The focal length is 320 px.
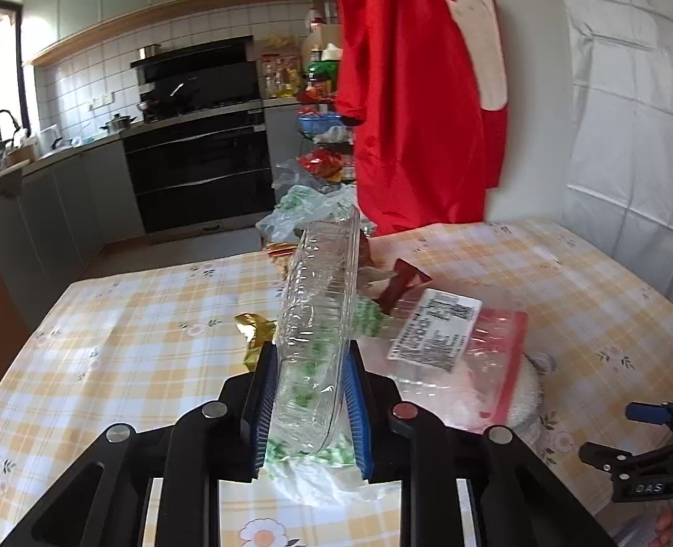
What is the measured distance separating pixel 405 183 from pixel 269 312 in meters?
0.369

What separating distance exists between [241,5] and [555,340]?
2.638 metres

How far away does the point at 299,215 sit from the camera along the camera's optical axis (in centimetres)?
122.8

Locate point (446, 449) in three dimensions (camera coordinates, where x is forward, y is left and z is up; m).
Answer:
(0.065, -0.027, -0.041)

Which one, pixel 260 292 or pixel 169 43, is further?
pixel 169 43

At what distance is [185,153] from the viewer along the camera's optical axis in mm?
1693

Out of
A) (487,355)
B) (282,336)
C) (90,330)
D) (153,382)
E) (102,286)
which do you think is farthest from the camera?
(102,286)

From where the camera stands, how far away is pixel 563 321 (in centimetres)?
39.2

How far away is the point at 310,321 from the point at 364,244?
0.407 meters

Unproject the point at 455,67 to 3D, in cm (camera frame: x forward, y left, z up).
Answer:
(48.9, -23.5, 38.2)

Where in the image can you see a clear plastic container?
[318,315]

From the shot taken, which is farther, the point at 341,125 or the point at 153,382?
the point at 341,125

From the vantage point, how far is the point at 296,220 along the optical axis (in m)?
1.219

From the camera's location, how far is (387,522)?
20.4cm

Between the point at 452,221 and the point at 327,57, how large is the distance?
0.913 metres

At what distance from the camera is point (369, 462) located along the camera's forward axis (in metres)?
0.070

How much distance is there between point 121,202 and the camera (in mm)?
1695

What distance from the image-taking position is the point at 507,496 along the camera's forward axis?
0.159 ft
